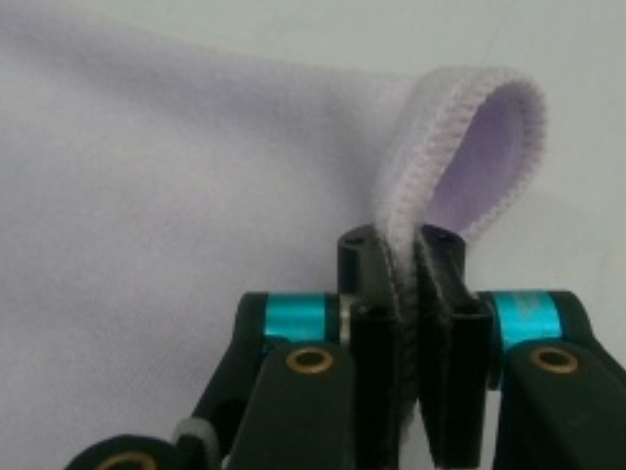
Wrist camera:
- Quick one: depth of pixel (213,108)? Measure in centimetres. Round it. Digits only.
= 16
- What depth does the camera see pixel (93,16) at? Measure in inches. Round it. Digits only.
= 8
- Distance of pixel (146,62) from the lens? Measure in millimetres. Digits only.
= 176
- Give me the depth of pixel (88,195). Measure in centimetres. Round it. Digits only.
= 16
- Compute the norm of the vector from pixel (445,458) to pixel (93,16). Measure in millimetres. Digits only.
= 188
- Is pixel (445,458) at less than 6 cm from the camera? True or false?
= false
